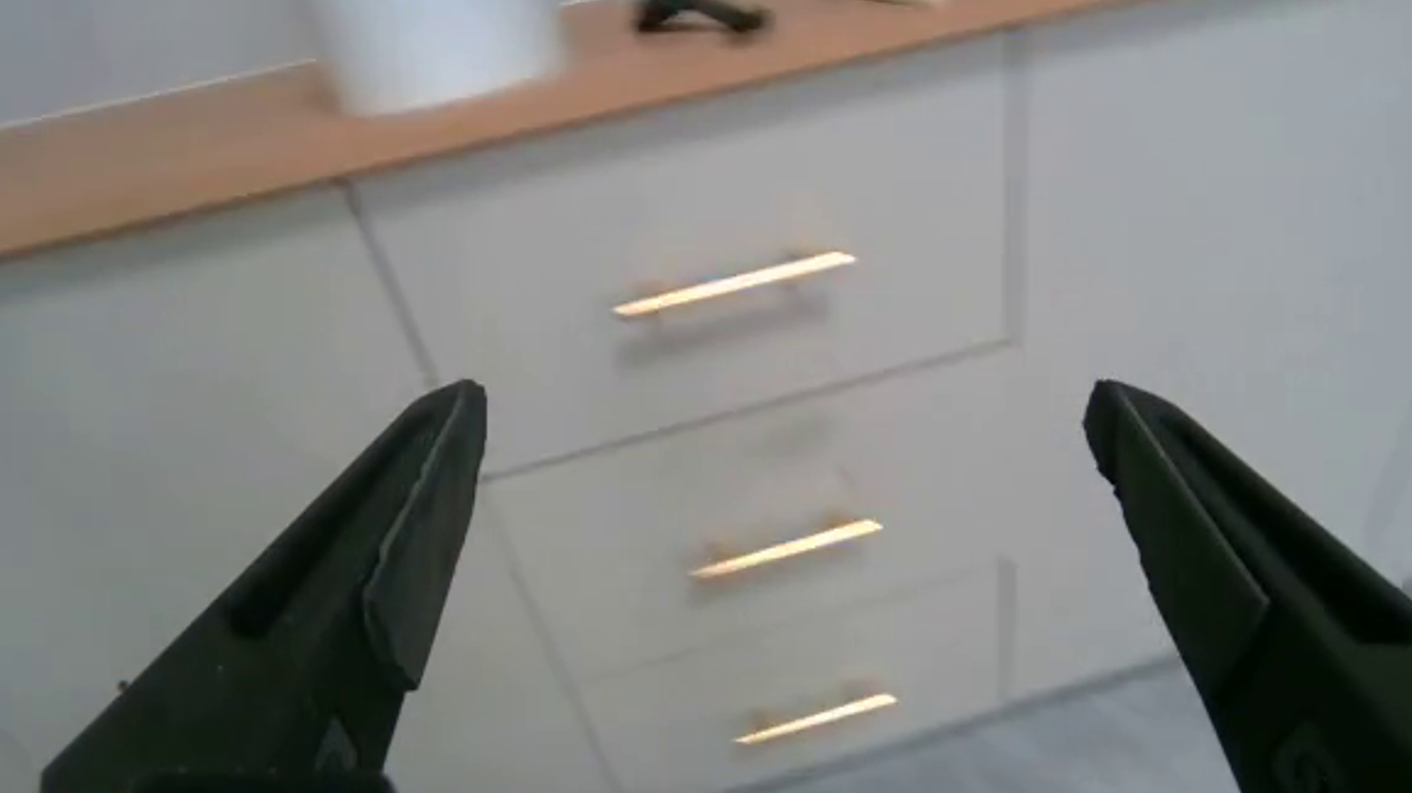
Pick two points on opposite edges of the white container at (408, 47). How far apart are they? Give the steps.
Real size ≈ 13.7 cm
Edge pixels: (324, 47), (564, 47)
Apparent size = 564 - 324 = 240 px
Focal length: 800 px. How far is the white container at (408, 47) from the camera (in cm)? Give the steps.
Distance = focal length × real size / apparent size = 800 × 13.7 / 240 = 45.7 cm
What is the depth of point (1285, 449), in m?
0.752
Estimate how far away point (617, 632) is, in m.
0.680
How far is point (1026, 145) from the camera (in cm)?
52.1
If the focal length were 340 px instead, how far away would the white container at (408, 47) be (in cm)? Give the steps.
Distance = focal length × real size / apparent size = 340 × 13.7 / 240 = 19.4 cm
